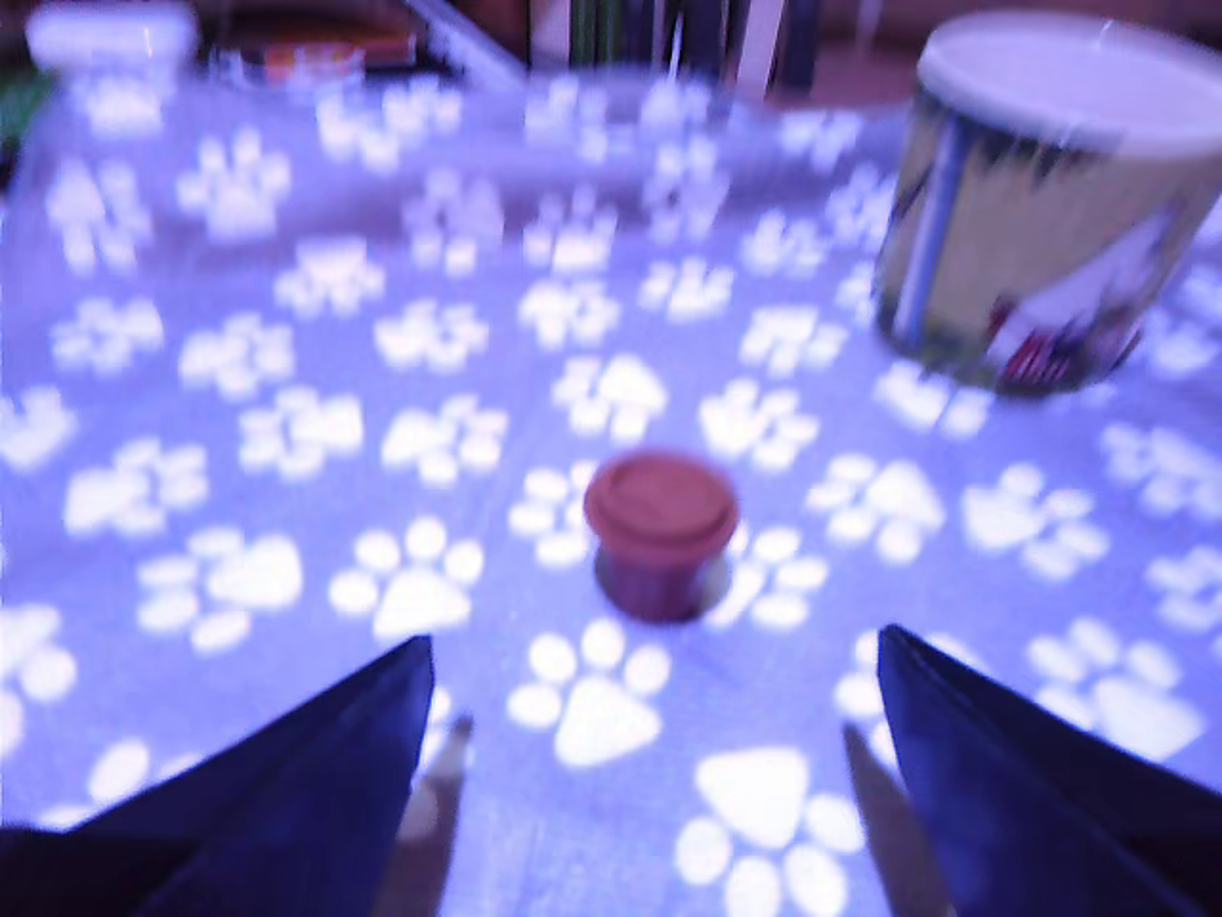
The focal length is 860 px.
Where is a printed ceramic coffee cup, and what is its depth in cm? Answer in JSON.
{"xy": [1043, 203], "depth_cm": 20.6}
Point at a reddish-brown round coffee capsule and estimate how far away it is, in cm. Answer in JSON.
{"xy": [659, 532], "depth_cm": 16.3}
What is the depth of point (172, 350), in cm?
24.9
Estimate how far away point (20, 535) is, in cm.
19.6
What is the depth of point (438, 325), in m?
0.264
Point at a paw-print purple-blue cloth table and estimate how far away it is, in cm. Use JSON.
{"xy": [247, 383], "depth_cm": 24.0}
